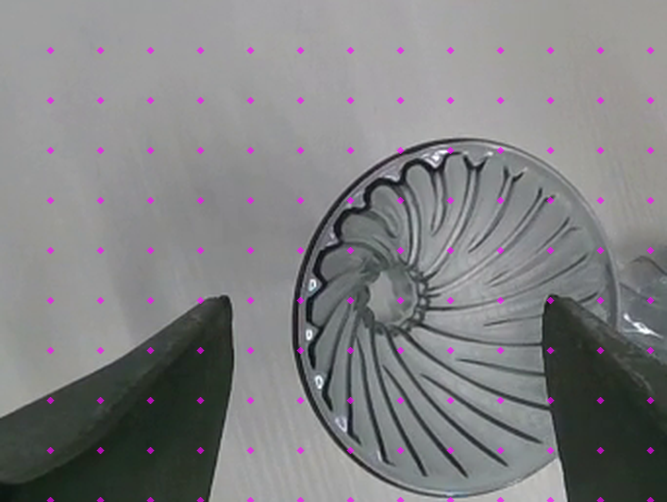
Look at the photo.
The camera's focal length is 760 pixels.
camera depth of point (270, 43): 298 mm
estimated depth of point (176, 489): 115 mm
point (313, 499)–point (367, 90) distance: 164 mm
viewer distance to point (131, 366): 110 mm
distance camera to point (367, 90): 308 mm
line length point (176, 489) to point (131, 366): 20 mm
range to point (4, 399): 276 mm
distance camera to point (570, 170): 333 mm
